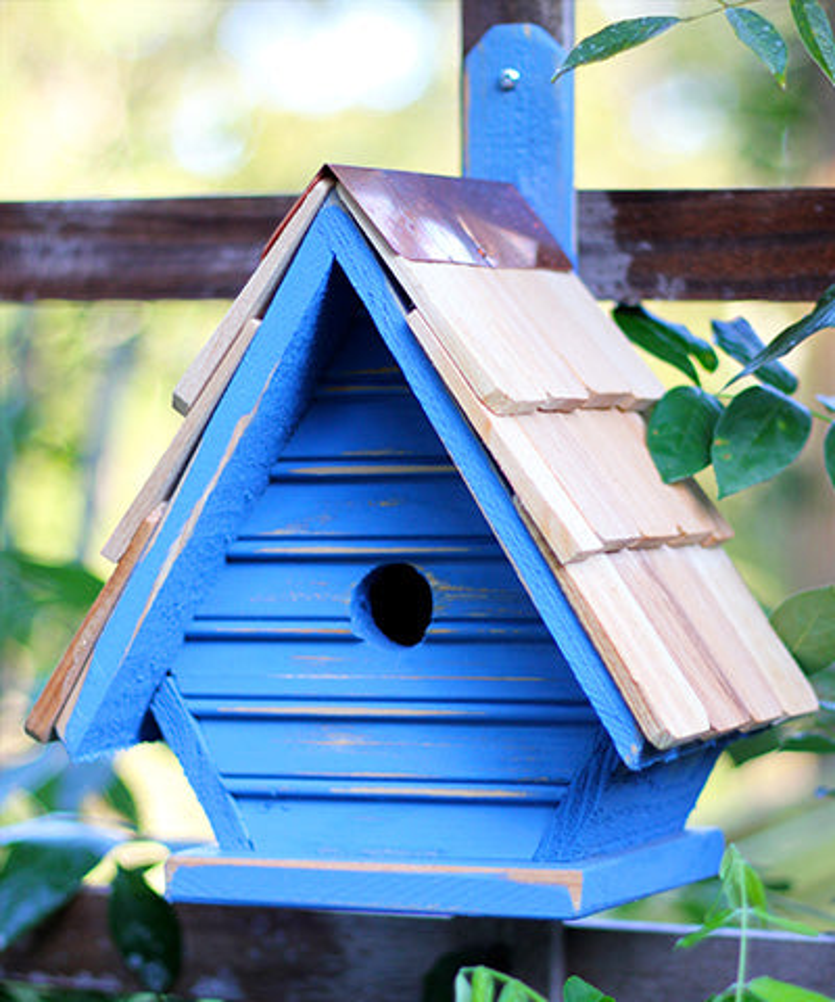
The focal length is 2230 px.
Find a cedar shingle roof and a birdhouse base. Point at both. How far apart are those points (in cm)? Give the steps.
Cedar shingle roof: at (537, 443), depth ≈ 71.5 cm
Birdhouse base: at (447, 879), depth ≈ 72.8 cm
Offset across the image ≈ 14.5 cm
Depth offset = 72.8 - 71.5 = 1.3 cm
Straight-line distance = √(offset across the image² + depth offset²) = √(14.5² + 1.3²) = 14.6 cm
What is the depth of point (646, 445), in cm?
80.3
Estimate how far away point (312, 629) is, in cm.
76.9
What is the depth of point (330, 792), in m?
0.766
